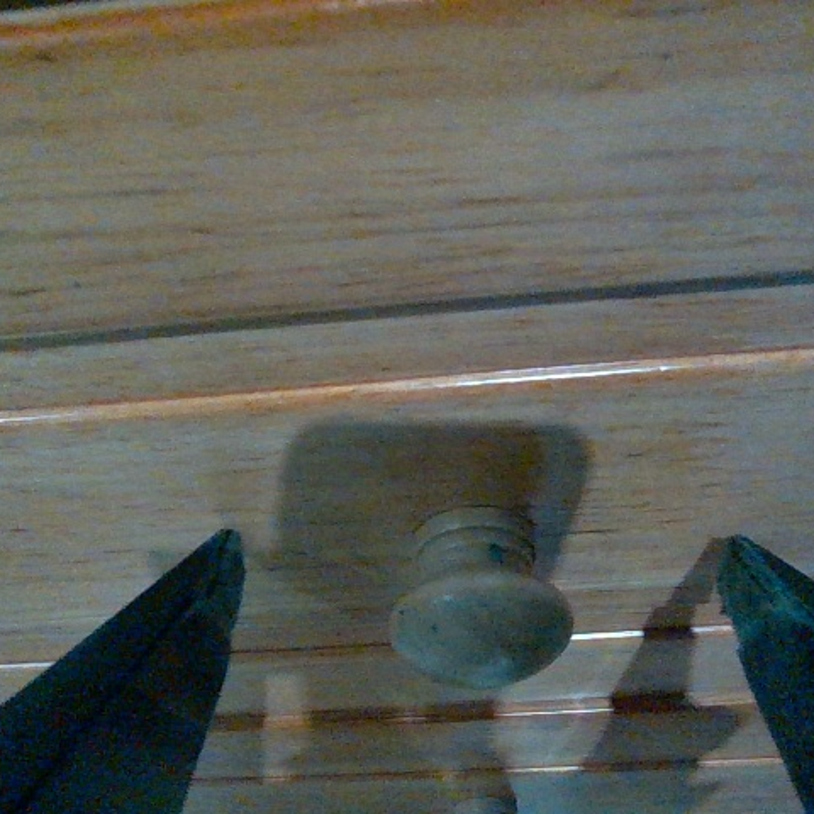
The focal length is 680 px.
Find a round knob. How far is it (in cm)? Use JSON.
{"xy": [480, 626], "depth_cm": 8.8}
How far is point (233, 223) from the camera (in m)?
0.068
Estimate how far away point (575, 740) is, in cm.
15.9
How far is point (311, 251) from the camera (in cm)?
7.0
